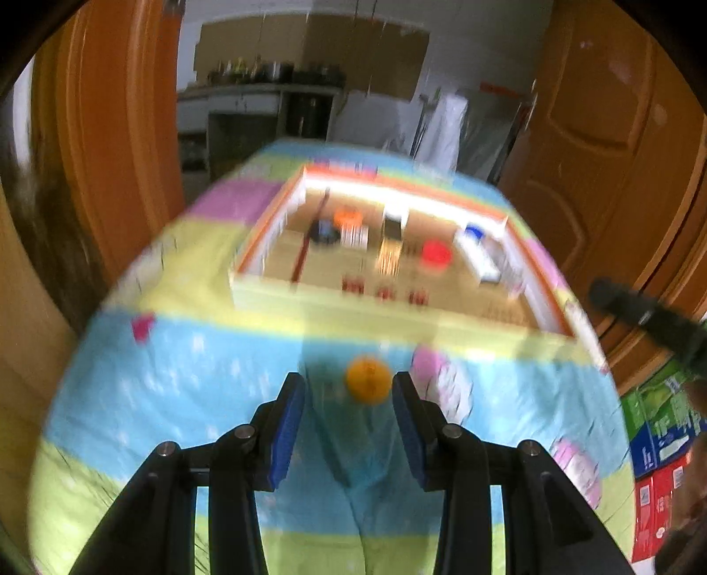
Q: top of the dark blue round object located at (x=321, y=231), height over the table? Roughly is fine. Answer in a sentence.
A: Its top is 2 centimeters up.
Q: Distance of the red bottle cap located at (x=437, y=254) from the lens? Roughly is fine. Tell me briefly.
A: 25 centimeters from the camera.
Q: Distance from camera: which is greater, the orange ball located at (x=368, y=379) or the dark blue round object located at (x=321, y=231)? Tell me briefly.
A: The dark blue round object, I'd say.
